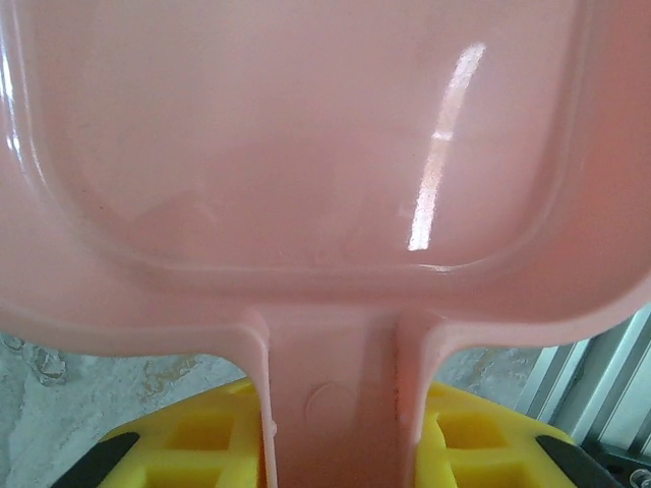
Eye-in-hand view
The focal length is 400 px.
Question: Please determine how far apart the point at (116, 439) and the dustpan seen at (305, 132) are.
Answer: 2.7 inches.

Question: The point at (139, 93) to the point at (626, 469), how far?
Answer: 12.3 inches.

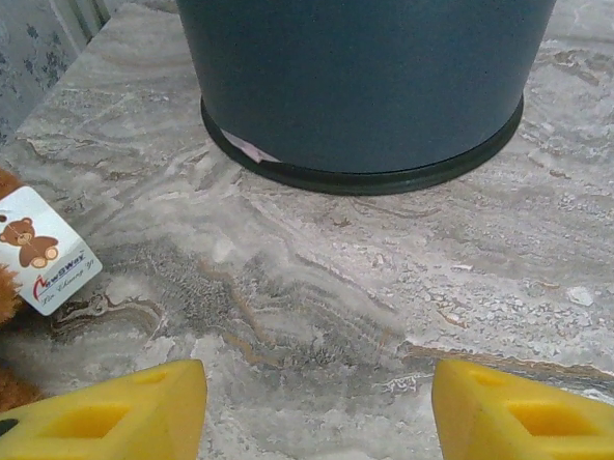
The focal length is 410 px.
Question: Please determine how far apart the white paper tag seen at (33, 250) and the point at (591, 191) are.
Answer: 11.2 inches.

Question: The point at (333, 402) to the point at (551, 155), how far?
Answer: 7.8 inches.

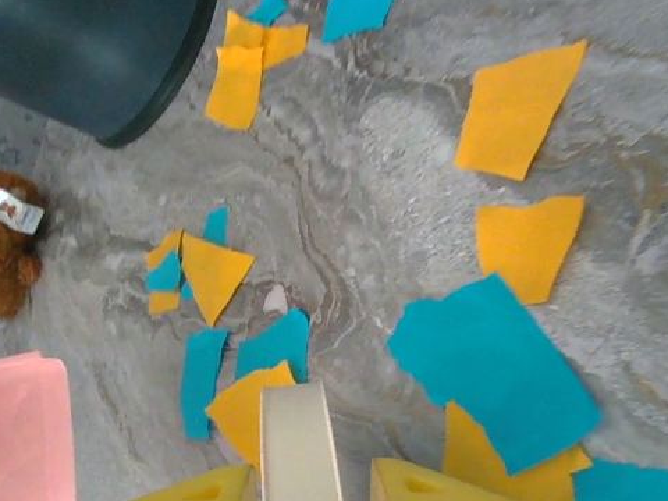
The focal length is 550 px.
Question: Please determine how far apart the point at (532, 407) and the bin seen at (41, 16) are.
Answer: 16.6 inches.

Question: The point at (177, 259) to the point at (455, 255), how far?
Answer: 9.2 inches.

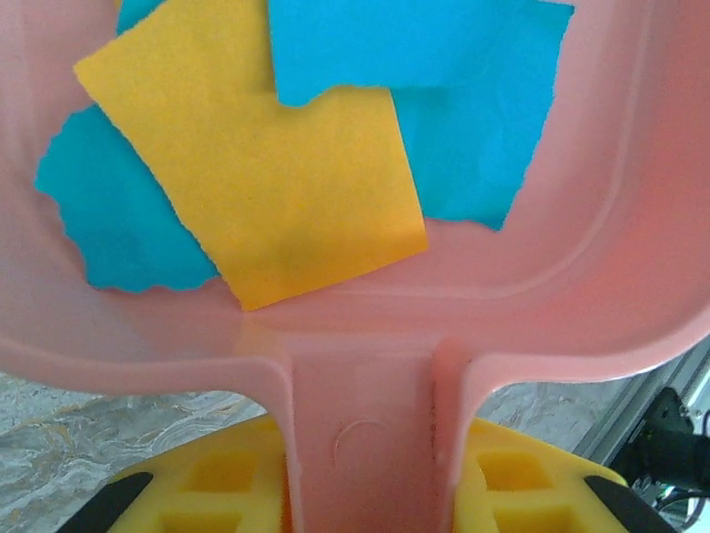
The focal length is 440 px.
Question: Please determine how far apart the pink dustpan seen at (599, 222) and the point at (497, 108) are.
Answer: 1.3 inches.

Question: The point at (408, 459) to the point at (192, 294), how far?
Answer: 2.1 inches.

